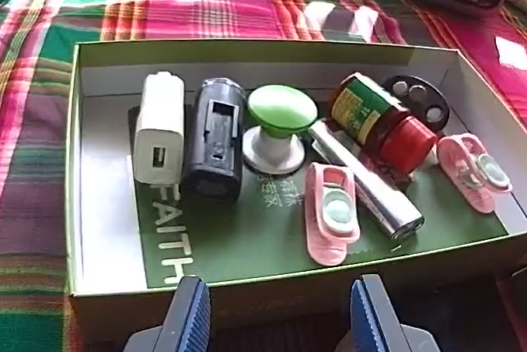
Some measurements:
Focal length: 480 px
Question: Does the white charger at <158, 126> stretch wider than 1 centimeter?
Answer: yes

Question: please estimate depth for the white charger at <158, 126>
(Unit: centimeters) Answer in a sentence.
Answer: The camera sees the white charger at <158, 126> at a depth of 19.6 centimeters.

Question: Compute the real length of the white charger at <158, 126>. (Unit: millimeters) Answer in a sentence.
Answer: The true length of the white charger at <158, 126>, not its pixel size, is 54 millimeters.

